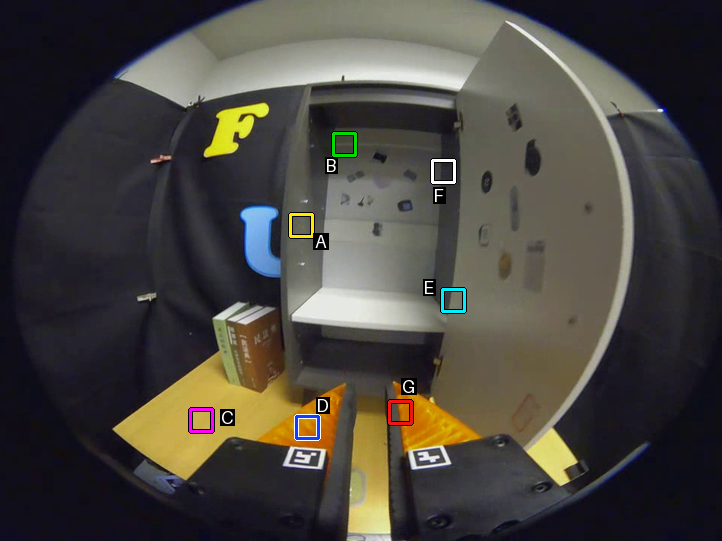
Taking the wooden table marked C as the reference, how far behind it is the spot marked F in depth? 0.229 m
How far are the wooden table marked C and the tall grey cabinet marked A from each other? 0.627 m
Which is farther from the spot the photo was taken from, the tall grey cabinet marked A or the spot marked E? the tall grey cabinet marked A
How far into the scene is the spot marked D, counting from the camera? 0.085 m
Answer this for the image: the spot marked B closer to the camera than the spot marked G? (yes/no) no
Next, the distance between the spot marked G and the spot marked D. 0.044 m
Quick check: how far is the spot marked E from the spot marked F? 0.450 m
